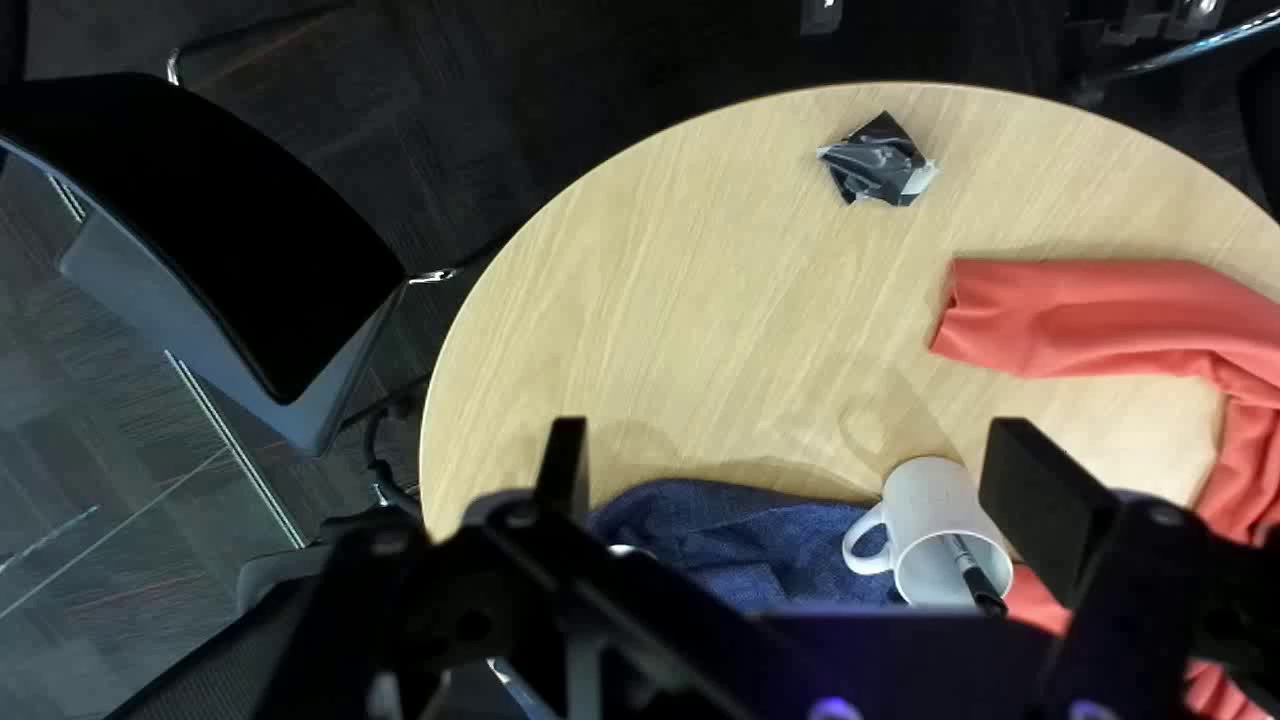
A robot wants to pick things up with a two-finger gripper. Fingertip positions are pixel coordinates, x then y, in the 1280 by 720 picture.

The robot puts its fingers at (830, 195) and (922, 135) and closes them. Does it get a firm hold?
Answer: Yes

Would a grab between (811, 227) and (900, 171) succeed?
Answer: No

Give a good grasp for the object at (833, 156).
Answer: [[826, 197], [923, 131]]

